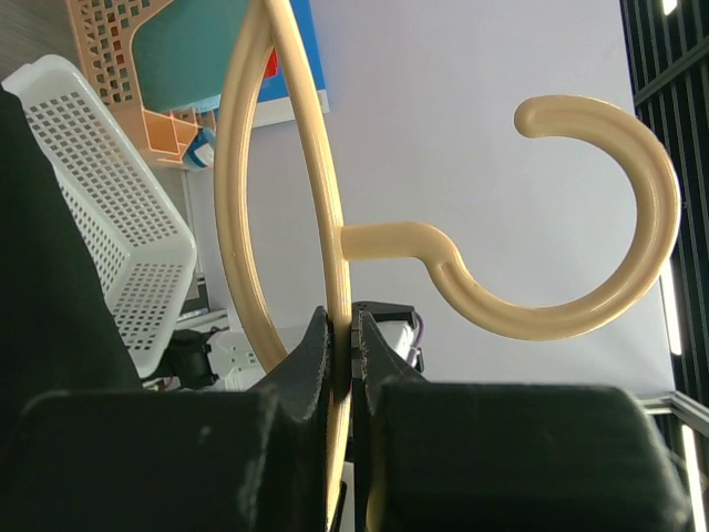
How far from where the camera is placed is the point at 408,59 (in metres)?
0.921

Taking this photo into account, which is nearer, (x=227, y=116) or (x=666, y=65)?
(x=227, y=116)

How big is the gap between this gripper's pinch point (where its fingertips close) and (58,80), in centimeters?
55.8

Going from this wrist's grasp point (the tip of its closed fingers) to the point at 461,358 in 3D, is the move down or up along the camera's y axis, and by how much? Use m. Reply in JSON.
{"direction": "down", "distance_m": 0.178}

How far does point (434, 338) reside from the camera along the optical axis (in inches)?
37.52

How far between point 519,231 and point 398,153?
30.4 cm

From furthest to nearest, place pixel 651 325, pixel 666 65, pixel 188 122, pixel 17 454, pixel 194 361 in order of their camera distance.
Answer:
pixel 666 65
pixel 651 325
pixel 188 122
pixel 194 361
pixel 17 454

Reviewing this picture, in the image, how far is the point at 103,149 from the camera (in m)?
0.592

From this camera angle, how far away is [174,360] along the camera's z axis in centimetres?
65.1

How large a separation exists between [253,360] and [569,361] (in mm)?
667

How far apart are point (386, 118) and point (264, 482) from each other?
96.7cm

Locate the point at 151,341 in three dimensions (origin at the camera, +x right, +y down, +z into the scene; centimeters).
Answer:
(-29.0, 10.4, 61.3)

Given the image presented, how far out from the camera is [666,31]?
8.292 ft

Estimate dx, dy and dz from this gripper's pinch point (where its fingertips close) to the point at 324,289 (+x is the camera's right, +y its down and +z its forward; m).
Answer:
(-0.068, 0.030, 0.837)

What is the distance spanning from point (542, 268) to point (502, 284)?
8.7 centimetres

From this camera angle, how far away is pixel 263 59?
0.116 meters

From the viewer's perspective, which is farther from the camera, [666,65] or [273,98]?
[666,65]

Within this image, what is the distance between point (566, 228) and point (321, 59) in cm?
63.6

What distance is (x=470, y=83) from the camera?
90.5 cm

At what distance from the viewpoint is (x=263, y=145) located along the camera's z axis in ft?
3.223

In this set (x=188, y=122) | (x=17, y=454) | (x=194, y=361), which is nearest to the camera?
(x=17, y=454)

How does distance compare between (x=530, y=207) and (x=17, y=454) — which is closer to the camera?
(x=17, y=454)

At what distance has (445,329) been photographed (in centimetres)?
94.8

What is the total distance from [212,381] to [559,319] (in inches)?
24.04

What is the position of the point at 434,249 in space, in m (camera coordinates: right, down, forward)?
(0.023, -0.005, 0.127)

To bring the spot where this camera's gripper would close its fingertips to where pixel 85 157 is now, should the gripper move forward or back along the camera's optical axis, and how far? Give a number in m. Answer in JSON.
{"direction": "forward", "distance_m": 0.446}

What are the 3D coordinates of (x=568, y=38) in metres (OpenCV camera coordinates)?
(0.431, -0.465, 0.870)
